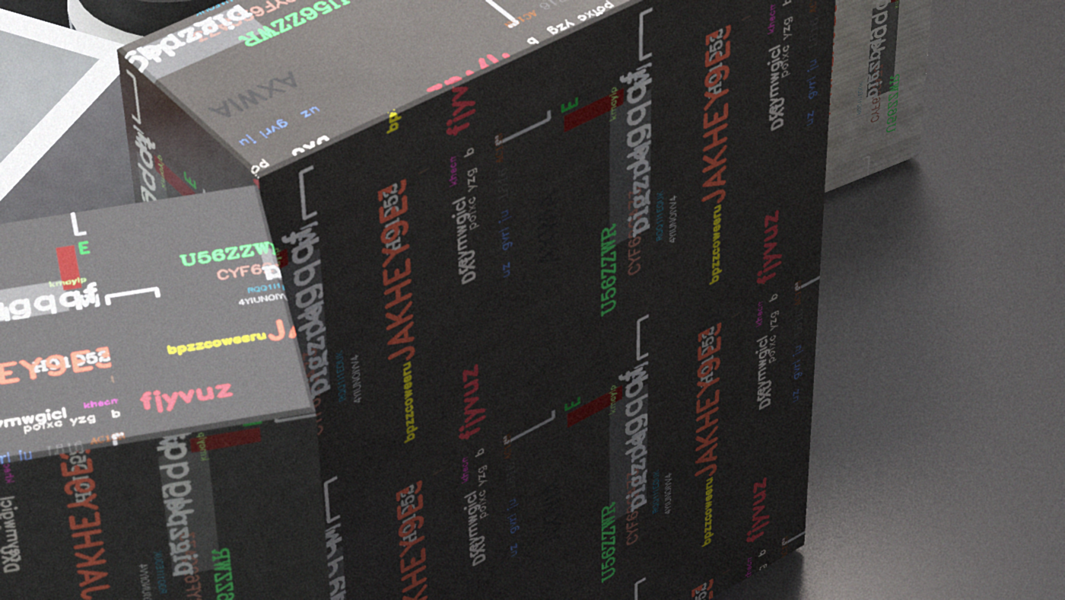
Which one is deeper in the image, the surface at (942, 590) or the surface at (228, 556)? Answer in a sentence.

Comparing the surface at (228, 556) with the surface at (942, 590), the object at greater depth is the surface at (942, 590).

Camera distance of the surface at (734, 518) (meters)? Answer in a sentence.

The surface at (734, 518) has a depth from the camera of 0.837 m.

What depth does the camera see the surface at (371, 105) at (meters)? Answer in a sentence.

Along the camera's viewing axis, the surface at (371, 105) is 0.677 m out.

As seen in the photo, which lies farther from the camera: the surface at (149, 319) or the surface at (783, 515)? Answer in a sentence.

Of the surface at (149, 319) and the surface at (783, 515), the more distant from the viewpoint is the surface at (783, 515).

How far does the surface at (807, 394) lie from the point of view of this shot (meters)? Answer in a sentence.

The depth of the surface at (807, 394) is 0.828 m.

